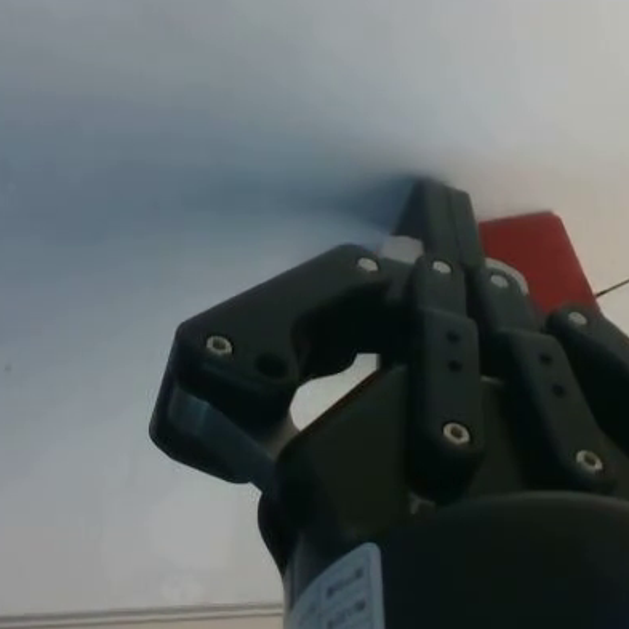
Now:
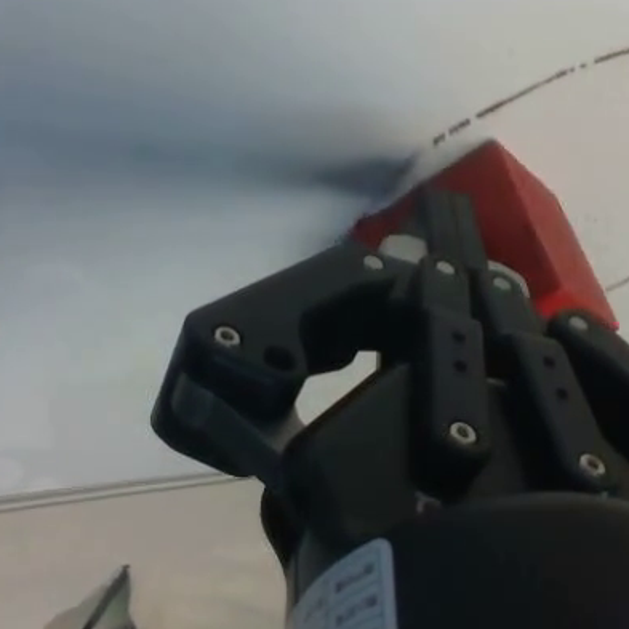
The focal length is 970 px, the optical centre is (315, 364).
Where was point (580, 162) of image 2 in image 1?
out of view
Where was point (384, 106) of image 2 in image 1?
hidden
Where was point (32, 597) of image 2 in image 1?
out of view
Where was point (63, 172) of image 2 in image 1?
hidden
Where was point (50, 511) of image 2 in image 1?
[222, 624]
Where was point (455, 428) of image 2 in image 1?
moved
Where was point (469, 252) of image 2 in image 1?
moved
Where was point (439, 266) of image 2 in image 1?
moved
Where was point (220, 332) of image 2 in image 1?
moved
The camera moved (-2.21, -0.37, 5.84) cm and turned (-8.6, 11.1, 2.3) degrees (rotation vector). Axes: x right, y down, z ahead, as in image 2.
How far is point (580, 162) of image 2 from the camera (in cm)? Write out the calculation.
In image 1: out of view, so can't triangulate
Estimated depth ≈ 29.2 cm
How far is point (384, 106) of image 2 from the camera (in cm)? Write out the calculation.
In image 1: hidden, so can't triangulate
Estimated depth ≈ 24.3 cm
